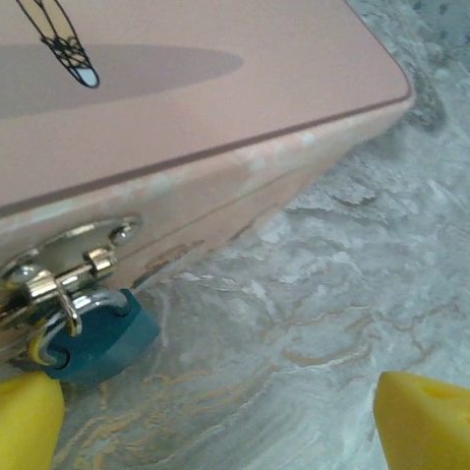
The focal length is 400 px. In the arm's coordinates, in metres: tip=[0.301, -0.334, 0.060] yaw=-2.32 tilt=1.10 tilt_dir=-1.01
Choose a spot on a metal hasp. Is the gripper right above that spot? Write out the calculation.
Metal hasp: at (66, 267)
Spot straight below the gripper: (154, 423)
Error right in the image ≈ -0.041 m
Error up in the image ≈ 0.013 m
Image right, in the arm's axes = (cos(yaw), sin(yaw)) = (cos(-2.32), sin(-2.32)) = (-0.681, -0.732)
Image up, in the arm's axes = (-sin(yaw), cos(yaw)) = (0.732, -0.681)
Move = error right · image right + error up · image up = -0.041 · (-0.681, -0.732) + 0.013 · (0.732, -0.681) = (0.037, 0.021) m
New position = tip + move = (0.301, -0.334) + (0.037, 0.021) = (0.338, -0.313) m
Length of the move = √(0.037² + 0.021²) = 0.043 m
Lined up (within 0.02 m)? 0.043 ≥ 0.02, so no
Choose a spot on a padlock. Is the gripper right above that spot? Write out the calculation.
Padlock: at (108, 341)
Spot straight below the gripper: (154, 423)
Error right in the image ≈ -0.025 m
Error up in the image ≈ 0.011 m
Image right, in the arm's axes = (cos(yaw), sin(yaw)) = (cos(-2.32), sin(-2.32)) = (-0.681, -0.732)
Image up, in the arm's axes = (-sin(yaw), cos(yaw)) = (0.732, -0.681)
Move = error right · image right + error up · image up = -0.025 · (-0.681, -0.732) + 0.011 · (0.732, -0.681) = (0.025, 0.011) m
New position = tip + move = (0.301, -0.334) + (0.025, 0.011) = (0.326, -0.323) m
Length of the move = √(0.025² + 0.011²) = 0.027 m
Lined up (within 0.02 m)? 0.027 ≥ 0.02, so no
